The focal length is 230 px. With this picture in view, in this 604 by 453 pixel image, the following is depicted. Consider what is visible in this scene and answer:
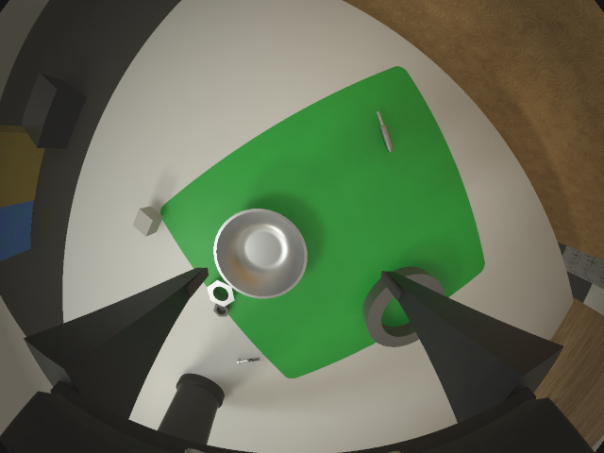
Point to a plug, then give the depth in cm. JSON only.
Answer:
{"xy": [385, 134], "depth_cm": 22.9}

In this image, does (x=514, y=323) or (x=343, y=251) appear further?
(x=514, y=323)

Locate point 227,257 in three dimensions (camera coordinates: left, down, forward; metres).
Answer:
(0.084, 0.035, 0.250)

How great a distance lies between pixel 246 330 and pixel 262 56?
1.157 feet

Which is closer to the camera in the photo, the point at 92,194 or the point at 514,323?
the point at 92,194

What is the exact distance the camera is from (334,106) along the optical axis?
0.231 meters

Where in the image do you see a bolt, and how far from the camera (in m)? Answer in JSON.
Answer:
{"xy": [247, 360], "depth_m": 0.295}

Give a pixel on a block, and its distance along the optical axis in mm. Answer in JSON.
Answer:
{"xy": [147, 221], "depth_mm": 231}

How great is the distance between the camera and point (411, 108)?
0.230m

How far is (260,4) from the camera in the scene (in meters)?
0.197

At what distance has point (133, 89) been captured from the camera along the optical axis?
217mm

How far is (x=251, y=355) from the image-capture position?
0.984ft

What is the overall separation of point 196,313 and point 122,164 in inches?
9.18

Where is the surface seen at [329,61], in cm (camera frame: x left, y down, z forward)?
(-3.2, -19.1, 21.9)

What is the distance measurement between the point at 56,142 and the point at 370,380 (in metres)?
2.115

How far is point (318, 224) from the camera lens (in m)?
0.259

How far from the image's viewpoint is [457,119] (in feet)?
0.759

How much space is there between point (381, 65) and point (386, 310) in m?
0.315

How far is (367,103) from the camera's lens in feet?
0.753

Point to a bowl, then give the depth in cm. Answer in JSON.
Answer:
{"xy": [260, 253], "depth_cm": 26.1}

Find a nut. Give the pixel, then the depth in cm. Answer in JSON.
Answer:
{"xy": [218, 294], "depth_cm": 26.9}
